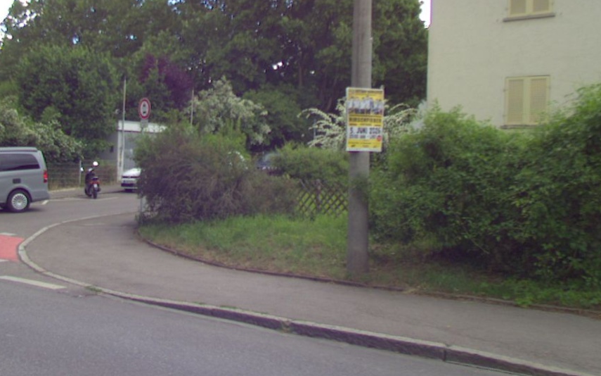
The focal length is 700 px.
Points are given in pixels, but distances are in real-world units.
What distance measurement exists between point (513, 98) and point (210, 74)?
117ft

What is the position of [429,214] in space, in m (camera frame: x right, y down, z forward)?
(1.61, 0.32, 9.68)

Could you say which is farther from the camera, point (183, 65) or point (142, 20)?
point (142, 20)

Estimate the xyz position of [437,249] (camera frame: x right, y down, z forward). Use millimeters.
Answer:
(1904, 849, 10794)

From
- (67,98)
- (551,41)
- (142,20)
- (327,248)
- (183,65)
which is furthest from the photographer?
(142,20)

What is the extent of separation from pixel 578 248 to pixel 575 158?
1010mm

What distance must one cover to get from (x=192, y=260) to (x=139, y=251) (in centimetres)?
188

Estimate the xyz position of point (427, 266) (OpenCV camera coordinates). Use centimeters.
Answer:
(170, 105, 1035)

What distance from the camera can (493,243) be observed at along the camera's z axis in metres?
9.57

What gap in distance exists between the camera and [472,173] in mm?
9710

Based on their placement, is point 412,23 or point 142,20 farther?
point 142,20

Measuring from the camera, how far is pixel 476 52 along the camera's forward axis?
69.3 ft

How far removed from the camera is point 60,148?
2754 centimetres

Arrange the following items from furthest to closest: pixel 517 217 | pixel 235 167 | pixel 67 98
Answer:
pixel 67 98
pixel 235 167
pixel 517 217

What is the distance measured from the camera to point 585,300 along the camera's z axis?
8.57m

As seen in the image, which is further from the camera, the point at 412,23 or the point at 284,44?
the point at 284,44

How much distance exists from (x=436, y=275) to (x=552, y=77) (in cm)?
1207

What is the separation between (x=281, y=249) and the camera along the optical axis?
1165 centimetres

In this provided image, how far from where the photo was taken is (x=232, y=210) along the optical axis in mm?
14013

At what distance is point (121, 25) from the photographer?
56706mm

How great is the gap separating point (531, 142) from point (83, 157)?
75.5ft

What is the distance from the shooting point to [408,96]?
175ft

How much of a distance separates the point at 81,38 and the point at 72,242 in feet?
180
